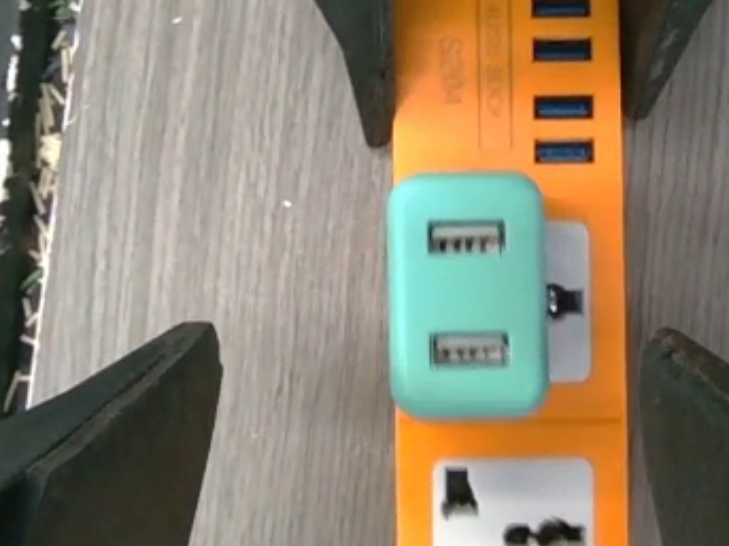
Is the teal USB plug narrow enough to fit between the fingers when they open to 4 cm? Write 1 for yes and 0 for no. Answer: 1
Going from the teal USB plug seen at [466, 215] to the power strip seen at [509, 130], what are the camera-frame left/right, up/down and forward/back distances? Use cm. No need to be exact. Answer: right 1 cm, up 2 cm, forward 4 cm
